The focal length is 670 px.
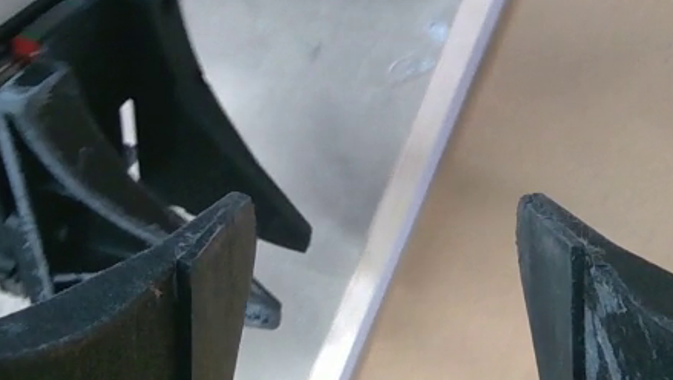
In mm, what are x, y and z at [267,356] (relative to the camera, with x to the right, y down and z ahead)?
(-33, 82, 344)

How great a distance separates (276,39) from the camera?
370 millimetres

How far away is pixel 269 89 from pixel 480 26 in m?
0.146

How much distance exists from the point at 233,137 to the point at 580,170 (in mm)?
132

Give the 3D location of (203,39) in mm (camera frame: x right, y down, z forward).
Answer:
(-82, -95, 418)

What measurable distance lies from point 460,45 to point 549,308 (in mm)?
164

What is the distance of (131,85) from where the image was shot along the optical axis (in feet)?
0.822

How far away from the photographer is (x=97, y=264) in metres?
0.243

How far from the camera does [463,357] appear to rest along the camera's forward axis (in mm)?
266

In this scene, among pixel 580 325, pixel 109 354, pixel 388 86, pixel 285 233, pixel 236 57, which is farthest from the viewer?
pixel 236 57

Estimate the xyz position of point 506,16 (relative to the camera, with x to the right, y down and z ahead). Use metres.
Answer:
(0.070, -0.071, 0.263)

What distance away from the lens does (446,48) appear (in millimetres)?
267

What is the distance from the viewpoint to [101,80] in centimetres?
23.5

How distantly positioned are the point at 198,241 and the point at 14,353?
5.0cm

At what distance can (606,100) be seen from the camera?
0.237m

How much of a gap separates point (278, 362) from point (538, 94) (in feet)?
0.600

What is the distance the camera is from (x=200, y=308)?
11.0 centimetres

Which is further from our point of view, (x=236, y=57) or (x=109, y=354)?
(x=236, y=57)

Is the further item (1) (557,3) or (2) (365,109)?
(2) (365,109)

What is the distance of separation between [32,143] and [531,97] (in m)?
0.177

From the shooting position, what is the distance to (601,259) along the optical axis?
100 mm

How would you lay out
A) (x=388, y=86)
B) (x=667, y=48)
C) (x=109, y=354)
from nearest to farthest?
1. (x=109, y=354)
2. (x=667, y=48)
3. (x=388, y=86)

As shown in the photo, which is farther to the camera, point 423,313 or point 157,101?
point 423,313
